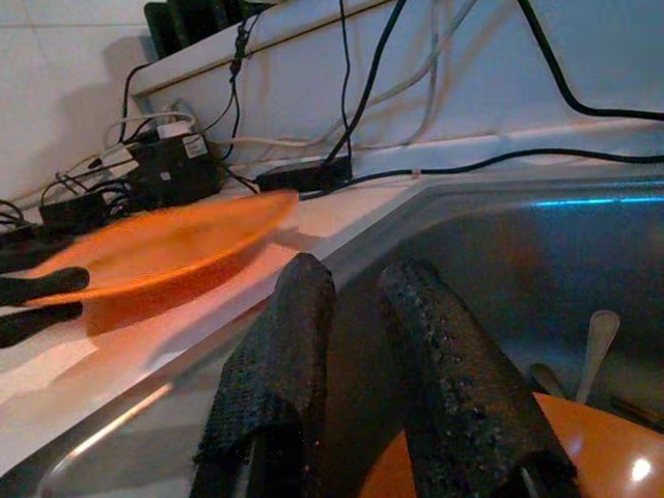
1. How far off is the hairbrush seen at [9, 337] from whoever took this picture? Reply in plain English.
No hairbrush in view, so I can't say.
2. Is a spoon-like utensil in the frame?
yes
